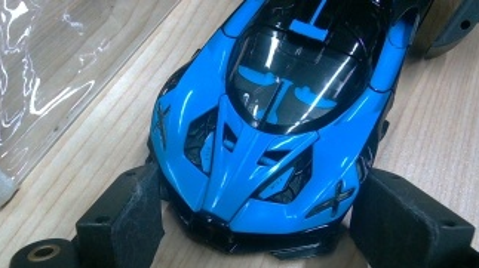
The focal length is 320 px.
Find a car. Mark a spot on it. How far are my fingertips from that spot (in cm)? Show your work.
Where the fingertips would meet: pixel (257, 196), depth ~ 11.2 cm
Car: pixel (269, 126), depth ~ 8.6 cm
Forward = object depth - fingertip depth = 8.6 - 11.2 = -2.6 cm
Right of the fingertips ~ 0.1 cm
Down from the fingertips ~ -2.0 cm
Total distance = sqrt(forward**2 + right**2 + down**2) = sqrt((-2.6)**2 + 0.1**2 + (-2.0)**2) = 3.3 cm
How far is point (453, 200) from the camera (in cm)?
11.0
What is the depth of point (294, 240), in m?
0.09
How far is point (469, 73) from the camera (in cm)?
13.6
